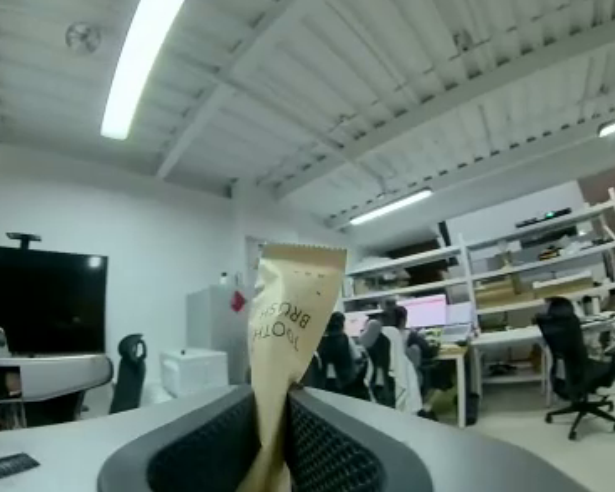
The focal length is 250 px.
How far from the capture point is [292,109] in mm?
2982

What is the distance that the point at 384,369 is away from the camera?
9.654ft

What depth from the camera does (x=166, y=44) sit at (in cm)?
180.5

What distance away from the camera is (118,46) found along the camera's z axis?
162.7cm

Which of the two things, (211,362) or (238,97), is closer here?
(211,362)

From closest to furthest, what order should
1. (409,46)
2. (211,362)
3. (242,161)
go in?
(211,362), (409,46), (242,161)

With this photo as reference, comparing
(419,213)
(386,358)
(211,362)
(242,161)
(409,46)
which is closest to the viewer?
(211,362)

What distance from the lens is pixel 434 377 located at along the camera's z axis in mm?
3005

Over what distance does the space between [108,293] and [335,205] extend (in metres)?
4.93

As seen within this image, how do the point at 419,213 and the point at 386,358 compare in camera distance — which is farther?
the point at 419,213

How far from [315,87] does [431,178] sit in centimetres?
349.8

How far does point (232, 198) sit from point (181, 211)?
107.3 centimetres

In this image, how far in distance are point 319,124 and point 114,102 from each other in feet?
8.14

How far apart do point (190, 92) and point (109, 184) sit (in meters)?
1.68

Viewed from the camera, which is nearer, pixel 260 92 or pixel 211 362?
pixel 211 362

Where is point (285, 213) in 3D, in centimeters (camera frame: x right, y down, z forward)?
(-43.8, -66.9, 515.1)

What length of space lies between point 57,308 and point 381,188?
550.5 cm

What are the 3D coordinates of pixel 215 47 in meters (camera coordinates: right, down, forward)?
(-0.797, -1.929, 1.996)

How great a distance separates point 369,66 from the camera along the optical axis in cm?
249.2

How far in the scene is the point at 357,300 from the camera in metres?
6.07

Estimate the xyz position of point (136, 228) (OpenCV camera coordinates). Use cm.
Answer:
(-229.2, -27.3, 293.9)

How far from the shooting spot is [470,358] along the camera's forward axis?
126.75 inches

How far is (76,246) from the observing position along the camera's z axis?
225.0 cm
